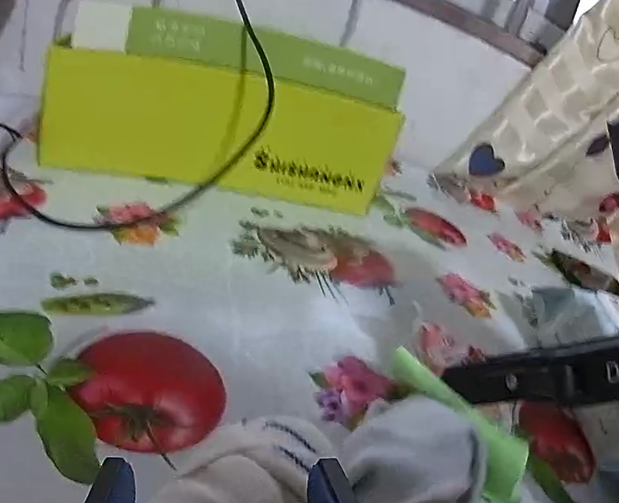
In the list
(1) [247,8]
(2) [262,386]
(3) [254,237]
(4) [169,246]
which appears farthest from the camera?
(1) [247,8]

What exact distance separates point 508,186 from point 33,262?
1.897 feet

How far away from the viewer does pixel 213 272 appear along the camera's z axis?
0.891ft

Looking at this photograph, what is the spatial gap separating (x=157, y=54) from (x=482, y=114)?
0.426 meters

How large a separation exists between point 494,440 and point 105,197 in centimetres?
27.5

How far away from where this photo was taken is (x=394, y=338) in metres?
0.280

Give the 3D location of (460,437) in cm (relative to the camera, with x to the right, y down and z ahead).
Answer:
(5.6, 6.2, 15.5)

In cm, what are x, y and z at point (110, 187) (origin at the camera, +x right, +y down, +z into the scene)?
(-13.9, -5.0, 32.1)

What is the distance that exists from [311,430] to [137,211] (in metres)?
0.210

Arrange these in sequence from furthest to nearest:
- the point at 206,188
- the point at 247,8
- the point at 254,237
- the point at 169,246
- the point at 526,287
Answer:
1. the point at 247,8
2. the point at 526,287
3. the point at 206,188
4. the point at 254,237
5. the point at 169,246

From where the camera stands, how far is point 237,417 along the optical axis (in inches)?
7.48

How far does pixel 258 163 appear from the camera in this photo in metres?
0.366

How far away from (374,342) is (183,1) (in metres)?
0.414

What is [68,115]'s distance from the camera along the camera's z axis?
0.305 m

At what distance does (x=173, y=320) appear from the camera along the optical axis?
0.226 metres

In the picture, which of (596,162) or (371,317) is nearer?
(371,317)

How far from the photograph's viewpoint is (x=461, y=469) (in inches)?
5.78

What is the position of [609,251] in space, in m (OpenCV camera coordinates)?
(0.469, -0.025, 0.642)

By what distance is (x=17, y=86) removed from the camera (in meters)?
0.461

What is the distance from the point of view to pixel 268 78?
1.040 ft

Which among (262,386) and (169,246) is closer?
(262,386)

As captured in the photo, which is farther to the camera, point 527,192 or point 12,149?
point 527,192

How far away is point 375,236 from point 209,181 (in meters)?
0.139
